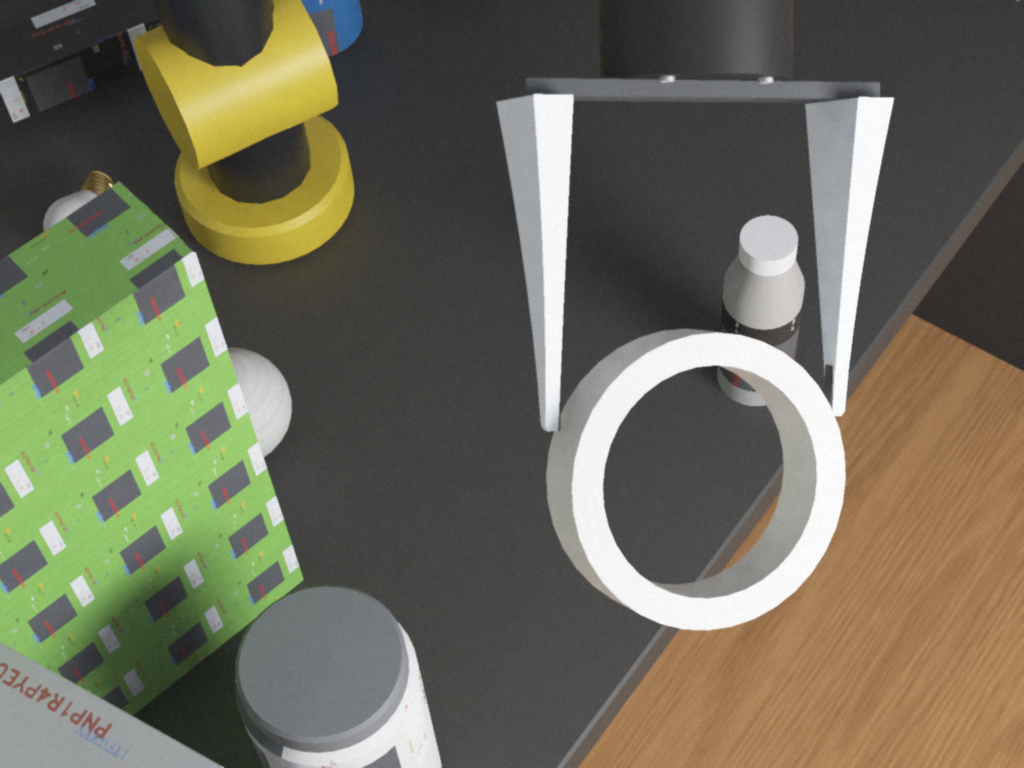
Camera distance of the jar at (333, 685) (millimeters)? A rough figure will do.
787 millimetres

When you look at this picture and think about how far things are from the camera, which would you say is nearer, the bottle at (762, 296) or the spot at (66, 4)?
the bottle at (762, 296)

Could you work out the distance between the bottle at (762, 296) and the jar at (333, 685) (millimeters)? A rough figure will do.
320 millimetres

Could you estimate how far the spot at (518, 410) is from the camera (millimeters)? A rough figure will do.
1036 millimetres

If I drew a straight line from the spot at (518, 410) to the spot at (267, 131), how long would it be (millimeters)? A rough figure will do.
216 millimetres

How far back from the lens is the spot at (961, 193) (millimeters)? A rough figure will do.
1106 millimetres

